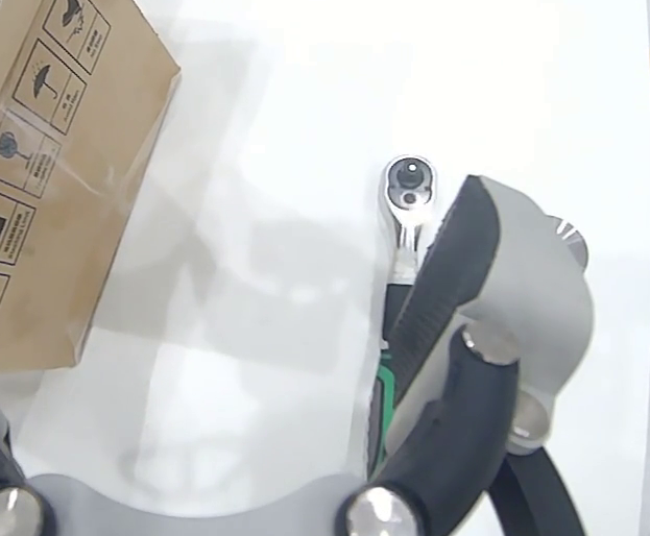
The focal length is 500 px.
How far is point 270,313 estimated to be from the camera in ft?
1.113

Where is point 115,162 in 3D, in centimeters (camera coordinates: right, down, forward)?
(-13.5, -6.2, 30.7)

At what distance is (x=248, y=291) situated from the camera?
342 millimetres

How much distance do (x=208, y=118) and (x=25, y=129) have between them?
0.500 feet

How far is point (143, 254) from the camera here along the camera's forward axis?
350 mm

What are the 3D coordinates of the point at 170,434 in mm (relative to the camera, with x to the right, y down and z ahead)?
(-100, 109, 340)

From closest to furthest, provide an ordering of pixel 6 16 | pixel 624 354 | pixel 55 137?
pixel 6 16 → pixel 55 137 → pixel 624 354

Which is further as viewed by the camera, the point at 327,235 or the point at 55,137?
the point at 327,235

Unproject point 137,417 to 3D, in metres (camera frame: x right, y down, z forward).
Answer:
(-0.124, 0.101, 0.342)

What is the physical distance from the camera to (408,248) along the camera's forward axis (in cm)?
33.4

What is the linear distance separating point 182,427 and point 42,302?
120 mm

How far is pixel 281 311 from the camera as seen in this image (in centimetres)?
33.9

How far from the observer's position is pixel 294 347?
337 mm

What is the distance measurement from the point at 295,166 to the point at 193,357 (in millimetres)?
143

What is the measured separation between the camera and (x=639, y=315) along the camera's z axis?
1.058 ft

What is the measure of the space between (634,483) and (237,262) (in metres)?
0.245

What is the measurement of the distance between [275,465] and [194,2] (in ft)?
1.080

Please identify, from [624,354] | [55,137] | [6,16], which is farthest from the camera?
[624,354]

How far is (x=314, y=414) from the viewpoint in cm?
33.3

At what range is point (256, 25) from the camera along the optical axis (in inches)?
13.93

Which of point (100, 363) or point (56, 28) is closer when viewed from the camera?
point (56, 28)

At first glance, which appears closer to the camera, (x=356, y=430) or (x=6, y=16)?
(x=6, y=16)

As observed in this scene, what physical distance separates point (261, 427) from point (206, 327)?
68 mm
